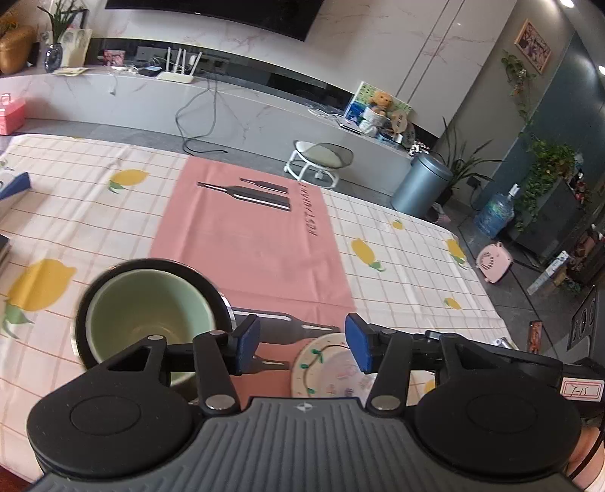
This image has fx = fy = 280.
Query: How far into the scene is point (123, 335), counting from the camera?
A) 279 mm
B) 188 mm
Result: B
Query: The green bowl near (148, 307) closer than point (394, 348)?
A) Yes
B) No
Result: B
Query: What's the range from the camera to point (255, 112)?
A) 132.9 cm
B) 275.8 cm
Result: A
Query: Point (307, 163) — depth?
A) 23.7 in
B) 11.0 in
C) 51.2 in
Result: C
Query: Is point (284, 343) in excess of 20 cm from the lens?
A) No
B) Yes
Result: B
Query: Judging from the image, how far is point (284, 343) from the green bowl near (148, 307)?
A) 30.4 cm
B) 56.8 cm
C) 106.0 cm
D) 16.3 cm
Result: D
